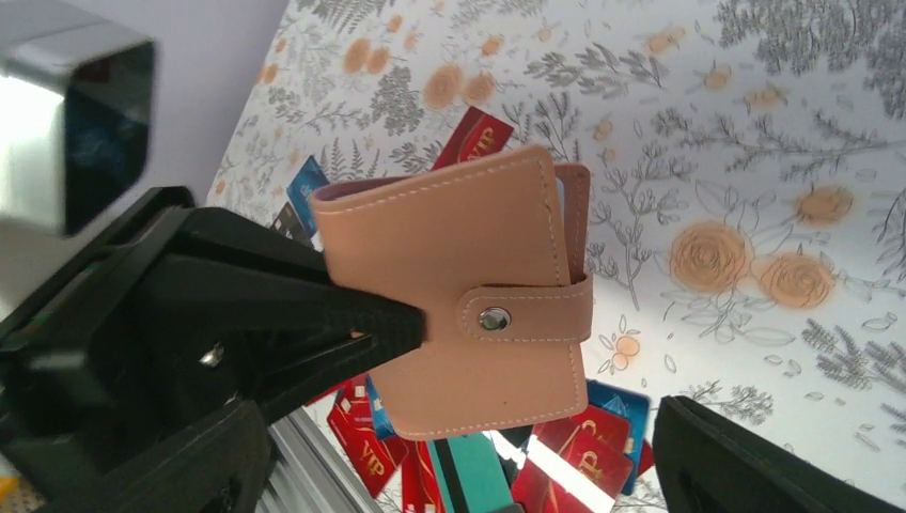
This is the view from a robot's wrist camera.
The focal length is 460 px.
<question>Given the black VIP card @ (291,221), is the card holder @ (451,239) left or right of it in the image?
Options: right | left</question>
<answer>right</answer>
<question>State which side of the image the red VIP card @ (375,456) should be moved toward to align with the gripper.
Options: right | left</question>
<answer>right</answer>
<question>Does 0.023 metres of forward motion overshoot the card holder @ (451,239), in terms of where the gripper's fingertips end up?
Options: Yes | No</question>
<answer>No</answer>
<question>in the photo, does the red VIP card @ (375,456) have to go down or up to get to the black VIP card @ (291,221)?
Options: up | down</question>
<answer>up</answer>
<question>Quick question: up or down in the image to get the gripper away from the card holder @ (451,239)?
Options: up | down</question>
<answer>down</answer>
<question>which direction in depth does the card holder @ (451,239) travel to get to the red VIP card @ (375,456): farther from the camera or closer to it?
Options: closer | farther</question>
<answer>farther</answer>
